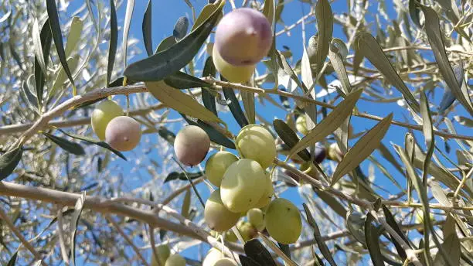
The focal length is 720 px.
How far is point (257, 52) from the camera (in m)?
0.25
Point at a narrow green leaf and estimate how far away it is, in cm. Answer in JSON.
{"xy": [45, 59], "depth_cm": 39.2}
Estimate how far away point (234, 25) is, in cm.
24.9
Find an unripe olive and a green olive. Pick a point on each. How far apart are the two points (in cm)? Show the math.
Unripe olive: at (243, 36), depth ~ 24.8 cm
Green olive: at (243, 185), depth ~ 27.9 cm
Difference in the image plane ~ 5.4 cm
Depth difference = 27.9 - 24.8 = 3.1 cm
Distance = sqrt(difference in the image plane**2 + depth difference**2) = sqrt(5.4**2 + 3.1**2) = 6.2 cm
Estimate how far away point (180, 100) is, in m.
0.31
